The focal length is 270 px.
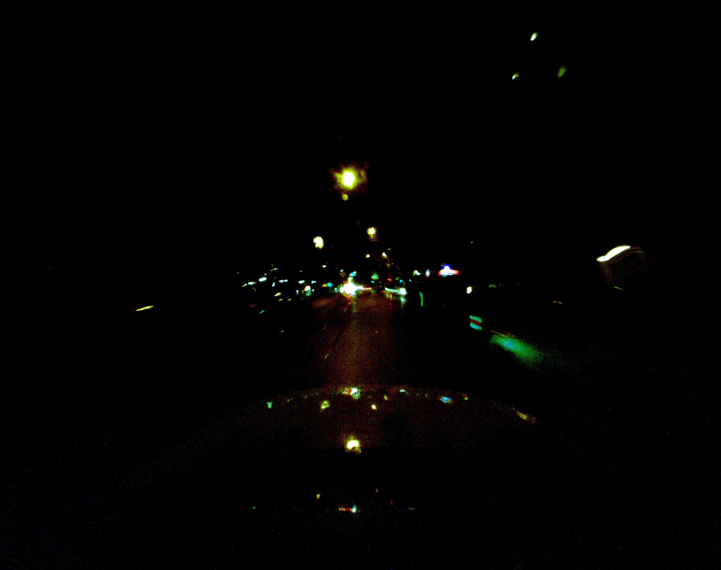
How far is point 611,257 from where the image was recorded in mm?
13704

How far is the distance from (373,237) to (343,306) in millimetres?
23361

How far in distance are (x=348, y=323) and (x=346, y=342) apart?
3.48 meters

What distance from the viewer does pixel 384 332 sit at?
8541mm

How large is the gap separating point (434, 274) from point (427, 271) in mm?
7124

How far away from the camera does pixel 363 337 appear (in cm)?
784

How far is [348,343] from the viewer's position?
7022 mm

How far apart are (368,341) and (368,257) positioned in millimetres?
48047

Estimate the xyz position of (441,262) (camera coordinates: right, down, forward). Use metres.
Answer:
(9.30, -2.47, 32.98)

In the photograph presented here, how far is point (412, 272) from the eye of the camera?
4221cm

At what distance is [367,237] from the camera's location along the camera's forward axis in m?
46.7

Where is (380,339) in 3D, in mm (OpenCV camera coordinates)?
(403, 1514, 7386)

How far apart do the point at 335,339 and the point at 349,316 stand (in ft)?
18.5

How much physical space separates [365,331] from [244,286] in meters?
27.1

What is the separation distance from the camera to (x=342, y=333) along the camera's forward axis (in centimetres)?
846

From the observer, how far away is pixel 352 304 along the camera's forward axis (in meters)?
20.5

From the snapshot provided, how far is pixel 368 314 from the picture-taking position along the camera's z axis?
1360cm

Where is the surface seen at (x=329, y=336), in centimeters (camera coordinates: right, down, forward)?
(-105, 155, 797)
